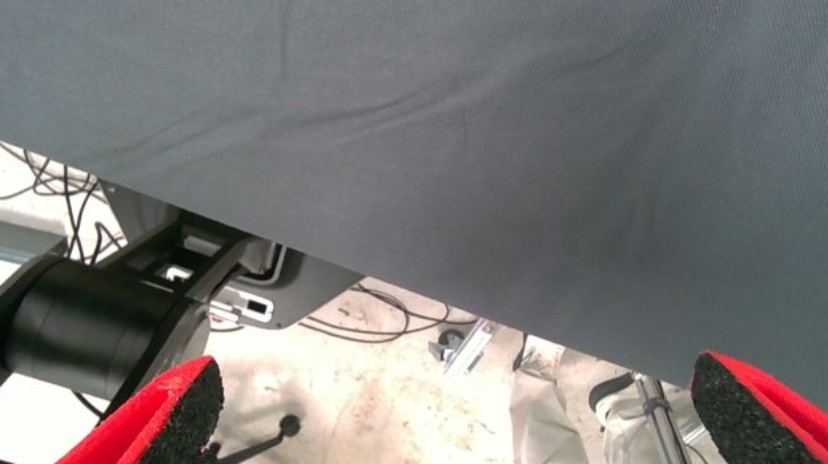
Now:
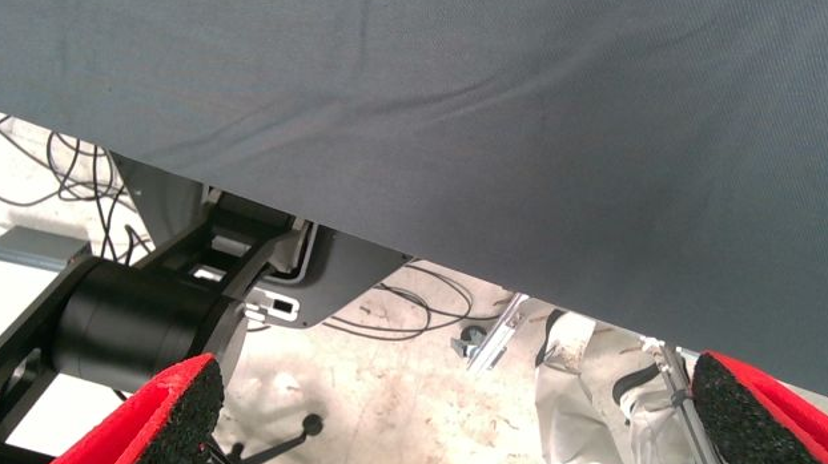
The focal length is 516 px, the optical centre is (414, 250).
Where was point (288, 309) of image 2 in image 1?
[262, 309]
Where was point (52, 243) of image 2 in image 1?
[27, 238]
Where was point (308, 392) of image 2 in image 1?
[285, 393]
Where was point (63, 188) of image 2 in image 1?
[39, 182]
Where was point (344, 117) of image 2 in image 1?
[268, 129]
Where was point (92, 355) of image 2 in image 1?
[46, 355]
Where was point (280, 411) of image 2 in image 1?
[257, 411]
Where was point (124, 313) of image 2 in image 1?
[80, 312]
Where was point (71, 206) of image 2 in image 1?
[47, 201]
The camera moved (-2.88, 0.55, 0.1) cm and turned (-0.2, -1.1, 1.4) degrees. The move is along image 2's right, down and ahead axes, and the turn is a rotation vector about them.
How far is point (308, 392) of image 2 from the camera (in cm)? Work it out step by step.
Same point in image 1: (285, 393)
Lens distortion: small
With the camera's turn undone = (285, 393) rotated by (0.2, 1.1, -1.4) degrees = (299, 393)
Disparity in x = 299 - 308 = -9 px, too small to triangulate
Depth by eye ~ 165.4 cm
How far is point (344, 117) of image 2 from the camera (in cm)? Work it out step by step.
Same point in image 1: (268, 129)
Lens distortion: small
With the camera's turn undone = (268, 129) rotated by (0.2, 1.1, -1.4) degrees = (276, 131)
Disparity in x = 276 - 344 = -68 px
Pixels from centre = 276 - 414 = -138 px
Depth = (focal length * move right - pixels from centre * move ahead) / disparity = (516 * (-2.88) - (-138) * 0.1) / (-68) = (-1486.08 - (-13.8)) / (-68) = -1472.28 / (-68) = 21.7 cm
